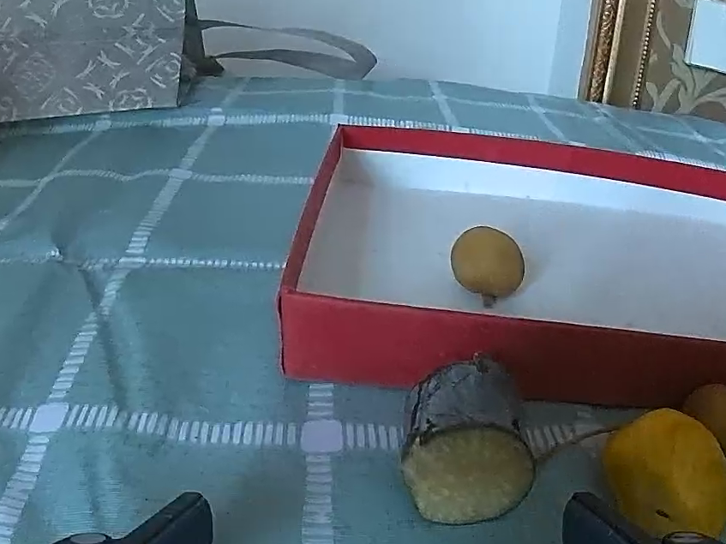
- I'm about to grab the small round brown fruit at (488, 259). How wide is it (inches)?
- approximately 1.2 in
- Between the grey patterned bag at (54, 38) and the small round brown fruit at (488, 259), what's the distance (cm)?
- approximately 39.5 cm
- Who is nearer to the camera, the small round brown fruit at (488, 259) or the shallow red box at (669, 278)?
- the small round brown fruit
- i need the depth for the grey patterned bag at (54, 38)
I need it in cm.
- approximately 40.7 cm
